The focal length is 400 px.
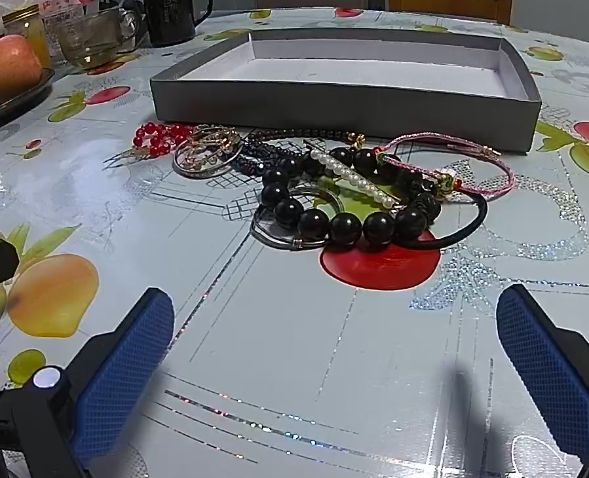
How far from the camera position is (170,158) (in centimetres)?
26.4

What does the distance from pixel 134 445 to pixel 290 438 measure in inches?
2.01

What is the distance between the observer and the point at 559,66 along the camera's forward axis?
1.269 feet

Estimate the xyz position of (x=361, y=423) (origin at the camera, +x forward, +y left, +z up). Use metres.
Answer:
(0.116, -0.019, -0.058)

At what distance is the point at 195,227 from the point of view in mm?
201

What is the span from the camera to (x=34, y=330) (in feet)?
0.492

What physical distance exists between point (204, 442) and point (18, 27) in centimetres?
67.4

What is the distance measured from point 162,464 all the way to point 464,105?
23.8 cm

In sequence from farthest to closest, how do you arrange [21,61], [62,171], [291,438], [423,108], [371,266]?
[21,61]
[62,171]
[423,108]
[371,266]
[291,438]

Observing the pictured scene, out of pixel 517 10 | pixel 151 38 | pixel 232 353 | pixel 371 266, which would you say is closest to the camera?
pixel 232 353

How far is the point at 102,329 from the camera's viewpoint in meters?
0.152

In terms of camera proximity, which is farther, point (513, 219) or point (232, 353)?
point (513, 219)

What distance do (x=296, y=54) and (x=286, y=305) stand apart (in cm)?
35.1

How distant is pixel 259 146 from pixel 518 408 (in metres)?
0.208

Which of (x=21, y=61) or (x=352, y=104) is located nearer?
(x=352, y=104)

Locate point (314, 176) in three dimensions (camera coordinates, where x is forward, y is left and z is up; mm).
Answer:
(227, -11, 35)

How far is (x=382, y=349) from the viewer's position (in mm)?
137

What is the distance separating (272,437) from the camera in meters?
0.115

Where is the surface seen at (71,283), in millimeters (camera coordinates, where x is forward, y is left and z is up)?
(173, 108, -24)

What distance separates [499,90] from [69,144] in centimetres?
38.5

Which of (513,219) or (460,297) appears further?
(513,219)

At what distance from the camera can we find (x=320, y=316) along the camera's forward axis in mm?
151

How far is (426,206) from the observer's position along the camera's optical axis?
0.589 feet
